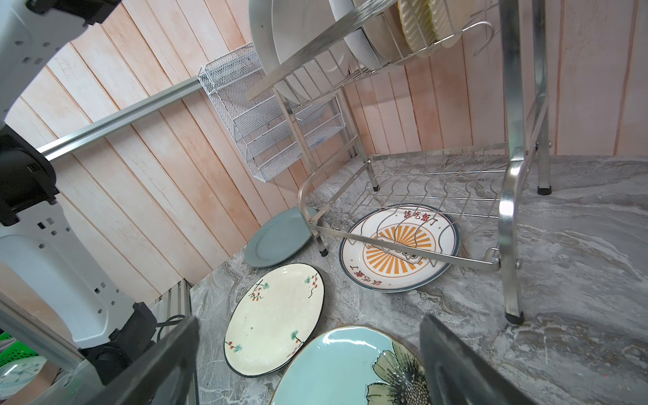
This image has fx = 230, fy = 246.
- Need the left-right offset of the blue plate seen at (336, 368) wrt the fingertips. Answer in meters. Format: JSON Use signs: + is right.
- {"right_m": 0.032}
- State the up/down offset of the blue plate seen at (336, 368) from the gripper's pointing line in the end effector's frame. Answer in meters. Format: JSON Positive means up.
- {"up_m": -0.220}
